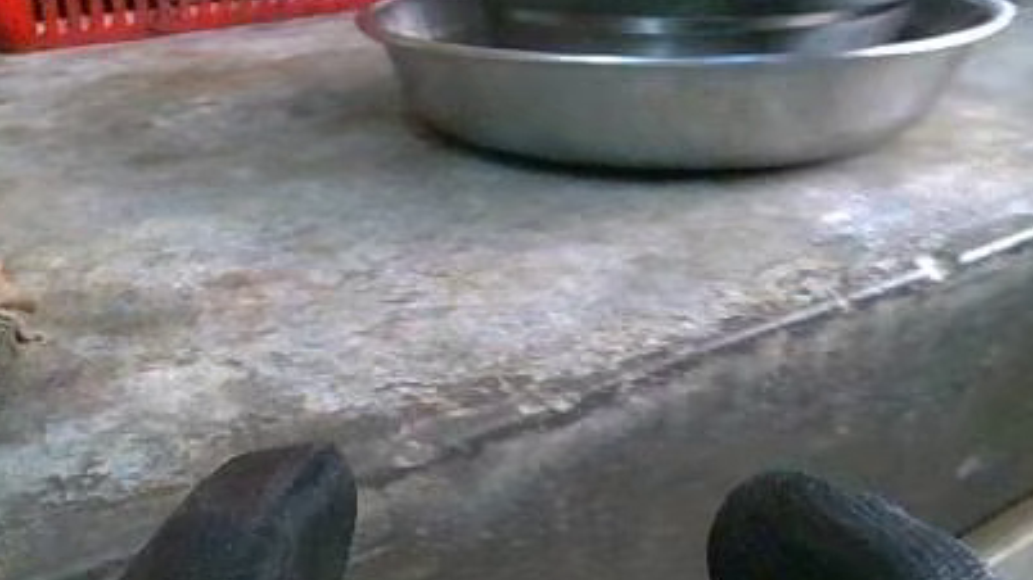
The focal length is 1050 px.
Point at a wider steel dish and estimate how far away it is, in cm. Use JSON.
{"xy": [661, 98], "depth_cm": 22.5}
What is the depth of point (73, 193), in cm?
25.0
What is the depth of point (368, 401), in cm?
15.6
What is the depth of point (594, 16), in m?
0.25
